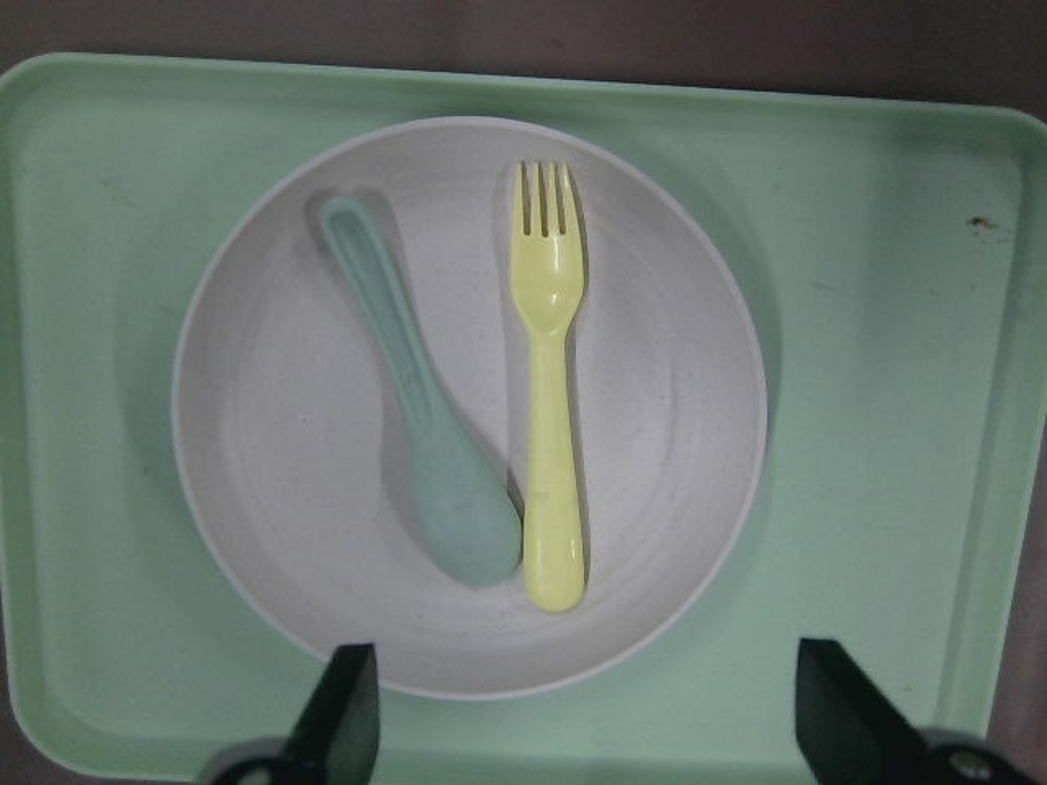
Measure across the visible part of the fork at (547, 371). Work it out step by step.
Actual size ~ 16.0 cm
Edges: (547, 164), (547, 610)
Apparent size = 610 - 164 = 446 px
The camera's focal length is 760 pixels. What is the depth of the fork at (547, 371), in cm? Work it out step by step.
Depth = focal length * actual size / apparent size = 760 * 16.0 / 446 = 27.3 cm
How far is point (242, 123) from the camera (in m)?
0.259
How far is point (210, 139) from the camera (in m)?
0.259
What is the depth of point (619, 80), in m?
0.261
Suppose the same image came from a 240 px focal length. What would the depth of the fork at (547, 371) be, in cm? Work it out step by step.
Depth = focal length * actual size / apparent size = 240 * 16.0 / 446 = 8.6 cm
